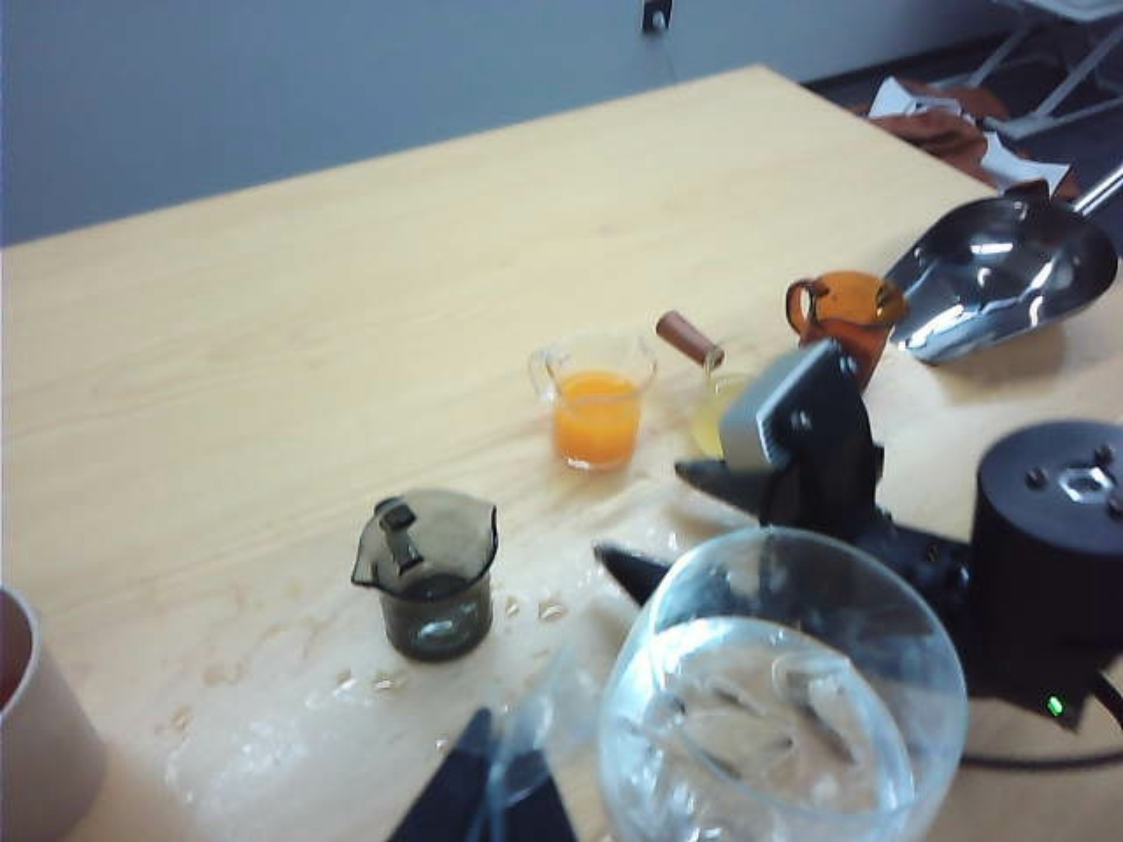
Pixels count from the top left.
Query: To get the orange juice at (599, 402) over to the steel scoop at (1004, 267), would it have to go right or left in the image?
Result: Right.
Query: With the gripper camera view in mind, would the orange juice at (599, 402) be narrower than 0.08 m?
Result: Yes.
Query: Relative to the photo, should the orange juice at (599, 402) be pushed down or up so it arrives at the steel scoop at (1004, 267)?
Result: Up.
